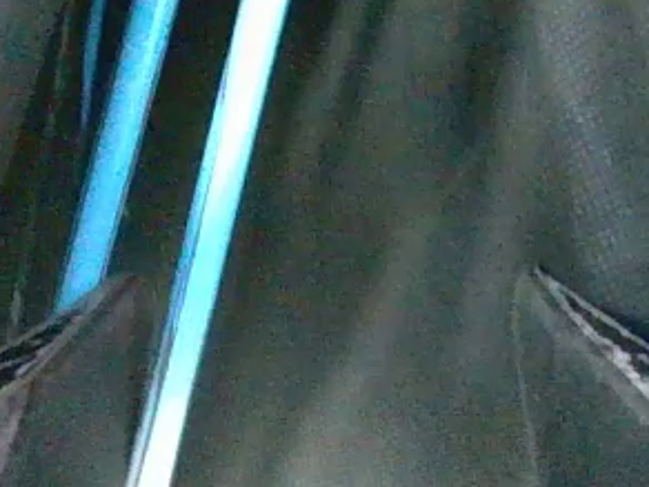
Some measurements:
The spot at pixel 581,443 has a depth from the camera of 4 in.
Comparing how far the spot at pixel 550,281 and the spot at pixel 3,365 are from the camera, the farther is the spot at pixel 550,281.
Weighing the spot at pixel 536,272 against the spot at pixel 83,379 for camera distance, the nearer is the spot at pixel 83,379.
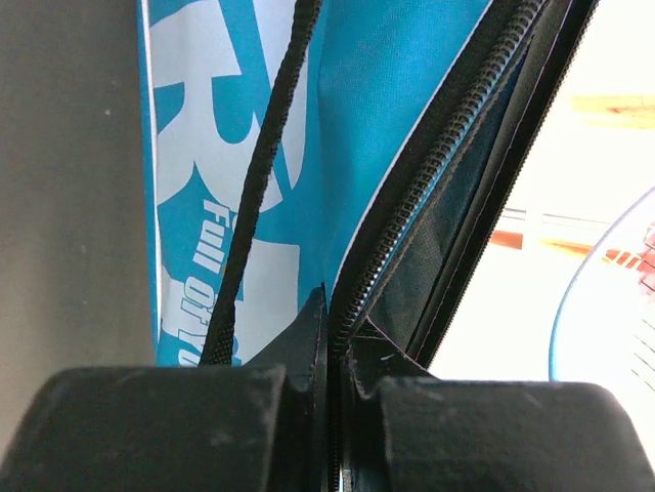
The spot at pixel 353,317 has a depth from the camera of 4 in.
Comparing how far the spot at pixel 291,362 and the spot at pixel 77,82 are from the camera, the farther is the spot at pixel 77,82.
